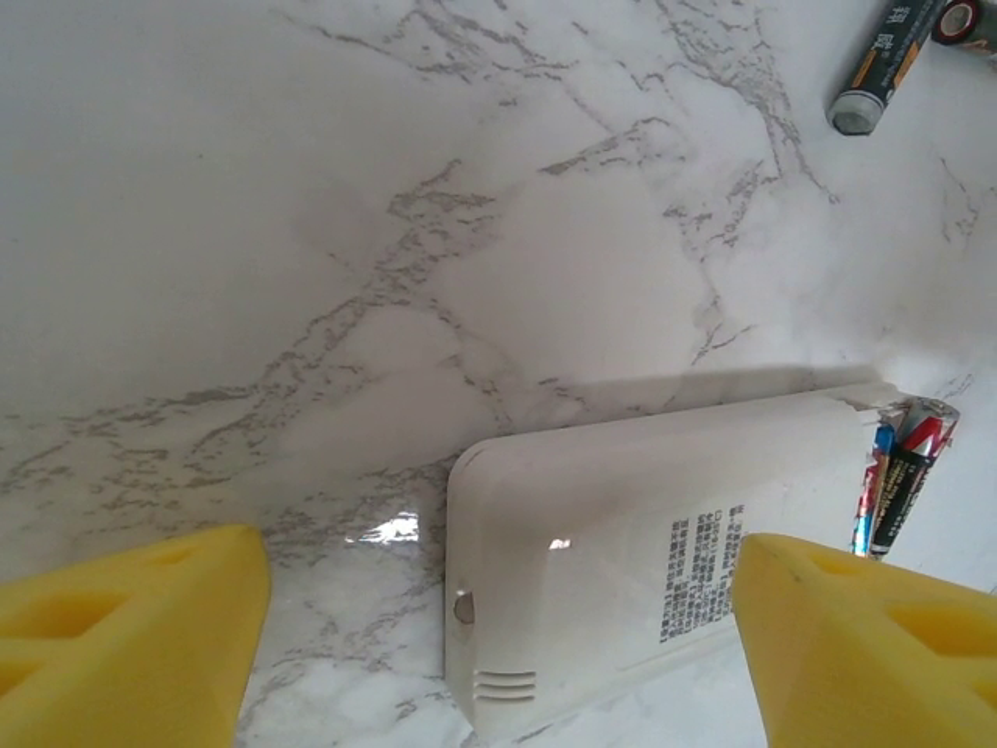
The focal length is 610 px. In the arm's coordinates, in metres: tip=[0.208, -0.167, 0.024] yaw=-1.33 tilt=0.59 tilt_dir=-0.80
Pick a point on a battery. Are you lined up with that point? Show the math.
Battery: at (898, 39)
Spot straight below the gripper: (498, 557)
Offset right in the image: about 0.097 m
Offset up in the image: about 0.088 m
Image right, in the arm's axes = (cos(yaw), sin(yaw)) = (cos(-1.33), sin(-1.33)) = (0.238, -0.971)
Image up, in the arm's axes = (-sin(yaw), cos(yaw)) = (0.971, 0.238)
Move = offset right * image right + offset up * image up = 0.097 * (0.238, -0.971) + 0.088 * (0.971, 0.238) = (0.109, -0.073) m
Target = tip + move = (0.208, -0.167) + (0.109, -0.073) = (0.317, -0.240) m
Distance to move = sqrt(0.109^2 + (-0.073)^2) = 0.131 m
Lined up (within 0.02 m)? 0.131 >= 0.02, so no
